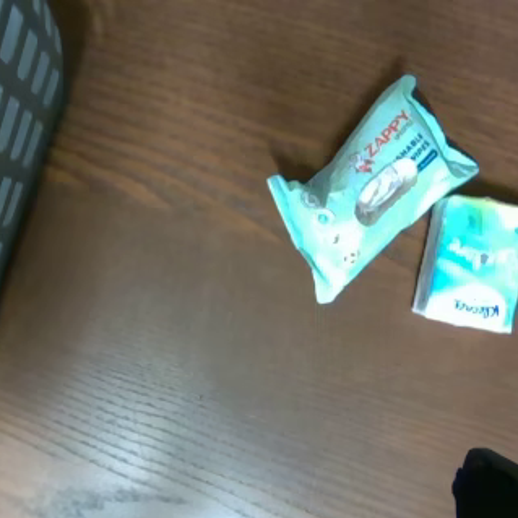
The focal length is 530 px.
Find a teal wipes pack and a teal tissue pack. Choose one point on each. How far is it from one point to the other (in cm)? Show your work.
Teal wipes pack: pixel (397, 168), depth ≈ 29.6 cm
Teal tissue pack: pixel (479, 233), depth ≈ 30.3 cm
Gap in the image plane ≈ 6.2 cm
Depth gap = 30.3 - 29.6 = 0.7 cm
Distance = sqrt(gap in the image plane^2 + depth gap^2) = sqrt(6.2^2 + 0.7^2) = 6.2 cm
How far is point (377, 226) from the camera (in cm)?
30.3
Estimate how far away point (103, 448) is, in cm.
35.4
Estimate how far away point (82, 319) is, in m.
0.352
